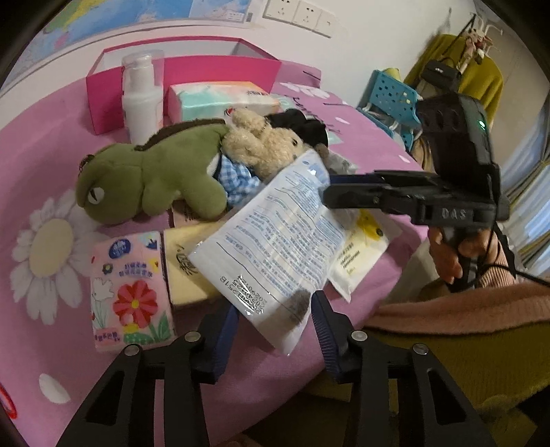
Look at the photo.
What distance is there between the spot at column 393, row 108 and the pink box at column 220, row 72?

About 768mm

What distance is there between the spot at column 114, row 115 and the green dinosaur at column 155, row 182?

About 176mm

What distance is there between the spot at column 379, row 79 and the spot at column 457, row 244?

About 857mm

